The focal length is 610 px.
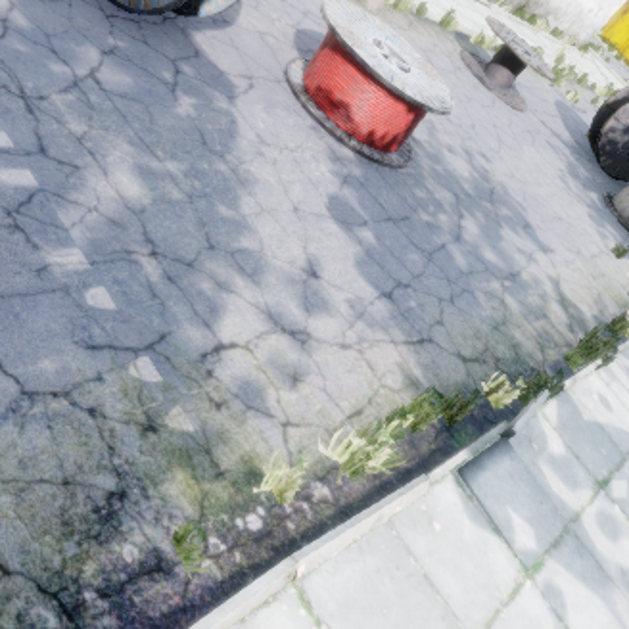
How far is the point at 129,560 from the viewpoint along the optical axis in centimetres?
292

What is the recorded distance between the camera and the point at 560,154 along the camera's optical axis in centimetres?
1512

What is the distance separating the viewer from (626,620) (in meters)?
4.95

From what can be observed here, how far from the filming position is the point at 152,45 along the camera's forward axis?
22.4 ft

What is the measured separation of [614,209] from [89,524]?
1423 cm

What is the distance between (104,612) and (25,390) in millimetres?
1280

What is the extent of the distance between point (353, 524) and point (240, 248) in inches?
102

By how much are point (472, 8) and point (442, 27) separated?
226 inches

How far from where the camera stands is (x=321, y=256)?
5.98 metres

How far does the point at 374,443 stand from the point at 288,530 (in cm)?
97

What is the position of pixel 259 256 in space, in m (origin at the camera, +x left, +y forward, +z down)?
(0.48, 5.39, -0.47)

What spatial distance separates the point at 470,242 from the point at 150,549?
6.46 meters

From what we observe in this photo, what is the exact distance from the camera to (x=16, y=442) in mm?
3018

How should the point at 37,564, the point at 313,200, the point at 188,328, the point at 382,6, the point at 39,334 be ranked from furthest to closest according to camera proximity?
the point at 382,6 → the point at 313,200 → the point at 188,328 → the point at 39,334 → the point at 37,564

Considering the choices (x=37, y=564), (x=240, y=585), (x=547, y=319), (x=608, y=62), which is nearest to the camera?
(x=37, y=564)

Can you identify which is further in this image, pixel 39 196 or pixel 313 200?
pixel 313 200

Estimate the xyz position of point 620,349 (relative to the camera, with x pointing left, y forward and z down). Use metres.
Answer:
(-4.16, 8.62, 0.55)

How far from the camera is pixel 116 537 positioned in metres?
2.97

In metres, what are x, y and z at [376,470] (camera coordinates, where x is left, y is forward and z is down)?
(-0.43, 4.19, 1.11)

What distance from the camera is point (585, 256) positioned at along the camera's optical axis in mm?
11067

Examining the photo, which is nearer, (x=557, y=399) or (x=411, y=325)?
(x=411, y=325)

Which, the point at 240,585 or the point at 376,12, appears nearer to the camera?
the point at 240,585

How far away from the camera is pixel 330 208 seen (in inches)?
265
